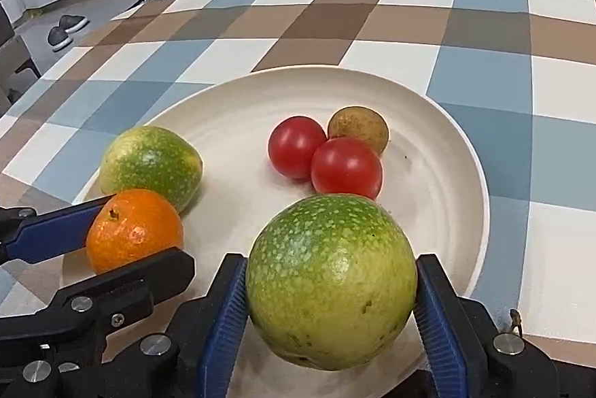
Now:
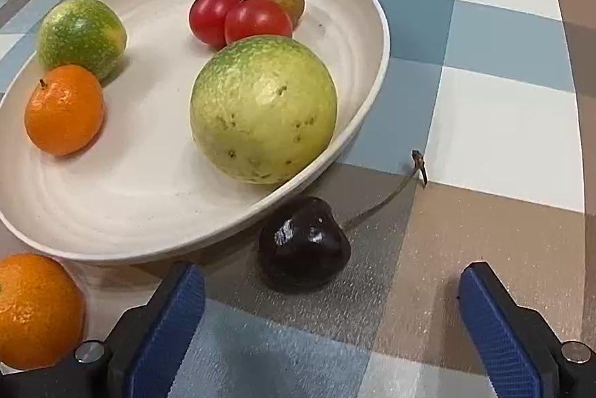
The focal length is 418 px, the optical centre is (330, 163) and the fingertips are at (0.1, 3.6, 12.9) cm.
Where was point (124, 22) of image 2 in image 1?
[198, 148]
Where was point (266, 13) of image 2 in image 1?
[356, 158]
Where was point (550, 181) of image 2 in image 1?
out of view
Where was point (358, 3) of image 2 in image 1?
[444, 136]
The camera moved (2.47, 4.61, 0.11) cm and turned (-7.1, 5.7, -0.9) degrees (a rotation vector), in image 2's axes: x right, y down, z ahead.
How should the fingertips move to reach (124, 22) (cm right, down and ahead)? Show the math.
Match in image 1: (198, 148)
Lens distortion: too large to triangulate
Depth by eye ≈ 24.3 cm
Right of the camera ≈ -13.8 cm
Down from the camera ≈ -9.4 cm
From the fingertips = (right, down, depth) - fingertips = (-13.8, -9.4, 24.3) - (0.1, 3.6, 12.9) = (-13.9, -13.0, 11.4) cm
If I closed now, would that point be between the fingertips? no
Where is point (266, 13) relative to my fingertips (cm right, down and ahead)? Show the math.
Match in image 1: (356, 158)
Lens distortion: too large to triangulate
Depth by eye ≈ 19.0 cm
Right of the camera ≈ -3.1 cm
Down from the camera ≈ -7.2 cm
From the fingertips = (right, down, depth) - fingertips = (-3.1, -7.2, 19.0) - (0.1, 3.6, 12.9) = (-3.2, -10.8, 6.1) cm
If I closed now, would that point be between the fingertips? no
